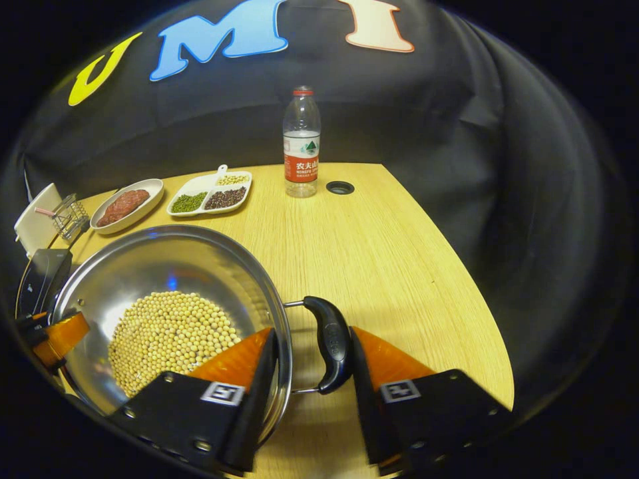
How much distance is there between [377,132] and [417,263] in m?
0.380

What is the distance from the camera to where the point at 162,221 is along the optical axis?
32.3 cm

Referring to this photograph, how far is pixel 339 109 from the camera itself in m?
0.403

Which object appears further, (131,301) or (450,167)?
(450,167)

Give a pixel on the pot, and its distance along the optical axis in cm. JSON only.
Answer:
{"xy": [160, 267], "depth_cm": 19.8}

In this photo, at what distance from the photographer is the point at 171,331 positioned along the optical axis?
16.2 cm

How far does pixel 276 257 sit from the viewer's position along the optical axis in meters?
0.266

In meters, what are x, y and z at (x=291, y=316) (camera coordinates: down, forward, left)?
(0.088, 0.202, 0.027)

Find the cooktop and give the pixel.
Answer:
(40, 283)

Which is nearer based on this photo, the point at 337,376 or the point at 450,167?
the point at 337,376

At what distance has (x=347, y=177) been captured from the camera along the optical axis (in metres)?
0.452

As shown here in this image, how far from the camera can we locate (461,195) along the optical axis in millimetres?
514

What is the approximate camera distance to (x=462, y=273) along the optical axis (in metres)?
0.242

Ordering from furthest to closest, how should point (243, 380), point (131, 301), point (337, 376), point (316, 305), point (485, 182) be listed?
point (485, 182) > point (131, 301) > point (316, 305) > point (337, 376) > point (243, 380)

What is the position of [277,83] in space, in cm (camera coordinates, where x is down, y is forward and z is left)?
(-39.2, 34.4, 8.4)

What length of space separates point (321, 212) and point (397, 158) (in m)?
0.318

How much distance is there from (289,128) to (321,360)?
35.8 centimetres

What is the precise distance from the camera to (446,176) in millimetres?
502

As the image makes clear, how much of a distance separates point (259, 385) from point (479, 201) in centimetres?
68.4
